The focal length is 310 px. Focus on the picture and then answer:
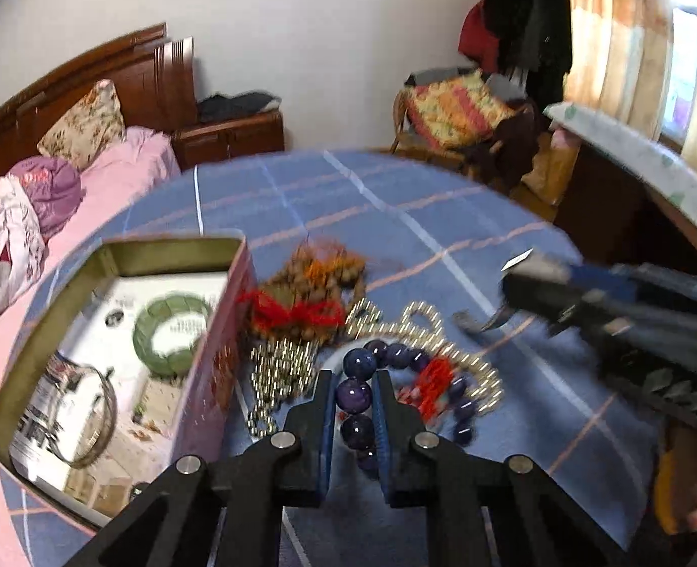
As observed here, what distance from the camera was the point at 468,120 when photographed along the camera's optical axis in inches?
42.48

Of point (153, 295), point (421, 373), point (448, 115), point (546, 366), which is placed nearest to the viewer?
point (421, 373)

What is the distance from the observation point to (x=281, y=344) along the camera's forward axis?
0.18 metres

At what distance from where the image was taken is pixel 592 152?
29.75 inches

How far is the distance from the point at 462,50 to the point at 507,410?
195.1cm

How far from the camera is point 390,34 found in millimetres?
1445

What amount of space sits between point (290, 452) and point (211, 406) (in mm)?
84

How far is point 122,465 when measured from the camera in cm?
11.6

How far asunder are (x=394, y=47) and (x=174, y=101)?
131.3 centimetres

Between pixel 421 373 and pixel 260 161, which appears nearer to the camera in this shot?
pixel 421 373

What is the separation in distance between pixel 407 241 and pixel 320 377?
7.35 inches

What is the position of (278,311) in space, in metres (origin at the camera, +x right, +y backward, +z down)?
(-0.040, -0.173, 0.016)

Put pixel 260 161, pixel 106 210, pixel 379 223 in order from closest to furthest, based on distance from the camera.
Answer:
pixel 379 223
pixel 260 161
pixel 106 210

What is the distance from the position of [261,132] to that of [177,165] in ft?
1.38

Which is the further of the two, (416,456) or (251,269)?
(251,269)

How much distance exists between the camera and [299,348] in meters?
0.18

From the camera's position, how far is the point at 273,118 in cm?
126.1

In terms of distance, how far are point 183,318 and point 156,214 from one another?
173mm

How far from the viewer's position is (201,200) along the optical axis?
0.32 meters

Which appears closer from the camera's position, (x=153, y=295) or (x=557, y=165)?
(x=153, y=295)

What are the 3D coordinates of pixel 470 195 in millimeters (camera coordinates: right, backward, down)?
(147, -345, -108)

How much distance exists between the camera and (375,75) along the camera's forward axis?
1.62 m

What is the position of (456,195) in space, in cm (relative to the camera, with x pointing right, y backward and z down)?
(12.7, -34.2, -10.5)
